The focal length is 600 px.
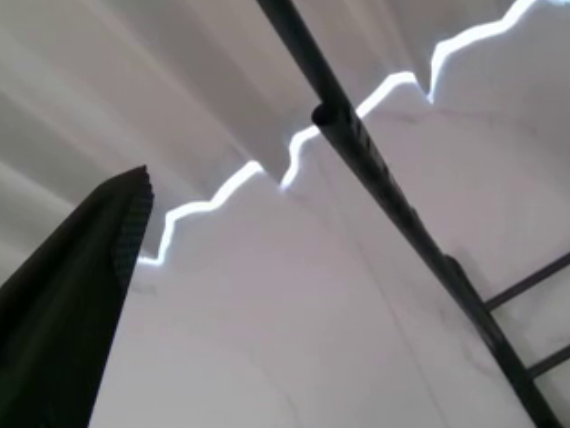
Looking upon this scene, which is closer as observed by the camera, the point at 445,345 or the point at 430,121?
the point at 445,345

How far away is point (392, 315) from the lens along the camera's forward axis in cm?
118.2

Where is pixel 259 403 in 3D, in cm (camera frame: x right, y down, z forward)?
(-4.9, 39.1, 123.4)

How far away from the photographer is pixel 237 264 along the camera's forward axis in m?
1.417

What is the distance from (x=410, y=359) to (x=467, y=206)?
337 mm

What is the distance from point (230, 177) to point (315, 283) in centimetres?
37.5

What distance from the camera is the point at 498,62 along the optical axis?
132.2cm

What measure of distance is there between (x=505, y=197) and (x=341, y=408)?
53.5cm

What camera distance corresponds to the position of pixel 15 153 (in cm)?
120.3

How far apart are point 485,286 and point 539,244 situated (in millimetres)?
132

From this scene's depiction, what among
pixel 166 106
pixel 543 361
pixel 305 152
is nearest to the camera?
pixel 543 361

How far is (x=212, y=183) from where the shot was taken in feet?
4.920

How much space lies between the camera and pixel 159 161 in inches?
54.54

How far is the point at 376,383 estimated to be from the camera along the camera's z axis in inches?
44.83

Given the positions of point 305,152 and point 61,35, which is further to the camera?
point 305,152

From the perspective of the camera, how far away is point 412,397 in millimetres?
1092

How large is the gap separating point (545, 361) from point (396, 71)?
736 millimetres

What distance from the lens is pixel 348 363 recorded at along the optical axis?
1182 mm

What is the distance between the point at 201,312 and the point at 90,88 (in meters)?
0.560

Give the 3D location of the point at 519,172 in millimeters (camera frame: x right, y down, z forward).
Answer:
(488, -86, 1185)

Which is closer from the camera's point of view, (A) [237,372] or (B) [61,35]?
(B) [61,35]

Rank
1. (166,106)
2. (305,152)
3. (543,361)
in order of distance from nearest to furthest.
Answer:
1. (543,361)
2. (166,106)
3. (305,152)

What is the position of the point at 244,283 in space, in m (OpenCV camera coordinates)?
(-0.088, 0.160, 1.386)
